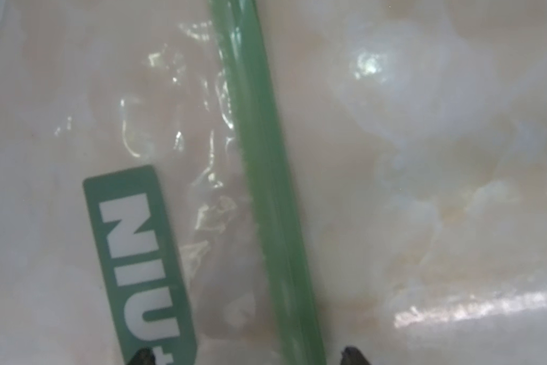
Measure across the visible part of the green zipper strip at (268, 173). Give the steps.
True span: about 1.2 cm
Edge pixels: (247, 178), (288, 170)
Apparent span = sqrt((288 - 247)^2 + (178 - 170)^2) = 42 px
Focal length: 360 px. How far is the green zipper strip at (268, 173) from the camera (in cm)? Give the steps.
Depth = focal length * true span / apparent span = 360 * 1.2 / 42 = 10.3 cm
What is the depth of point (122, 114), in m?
0.10
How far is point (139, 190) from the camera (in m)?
0.10
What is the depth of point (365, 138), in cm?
9.4
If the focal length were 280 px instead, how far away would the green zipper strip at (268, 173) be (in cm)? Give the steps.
Depth = focal length * true span / apparent span = 280 * 1.2 / 42 = 8.0 cm
